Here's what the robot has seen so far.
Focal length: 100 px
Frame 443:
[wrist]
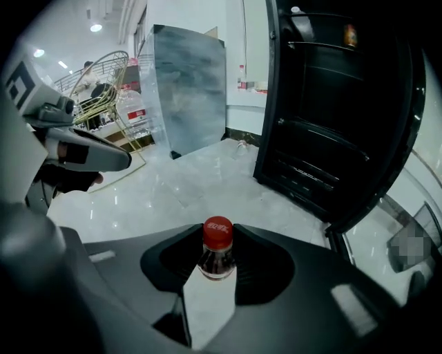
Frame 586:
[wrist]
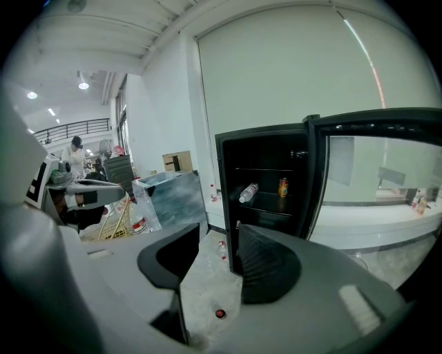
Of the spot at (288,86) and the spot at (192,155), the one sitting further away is the spot at (192,155).
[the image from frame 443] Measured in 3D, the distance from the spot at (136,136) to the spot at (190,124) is 65.3 cm.
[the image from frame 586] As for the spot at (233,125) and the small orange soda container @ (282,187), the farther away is the spot at (233,125).
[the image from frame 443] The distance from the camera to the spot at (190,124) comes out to 62.2 cm.
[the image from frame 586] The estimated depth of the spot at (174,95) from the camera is 99.0 cm.
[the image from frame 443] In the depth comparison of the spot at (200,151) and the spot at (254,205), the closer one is the spot at (254,205).
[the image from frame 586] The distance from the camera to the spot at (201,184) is 109.3 cm.
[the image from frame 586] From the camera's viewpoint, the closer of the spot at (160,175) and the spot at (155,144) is the spot at (160,175).
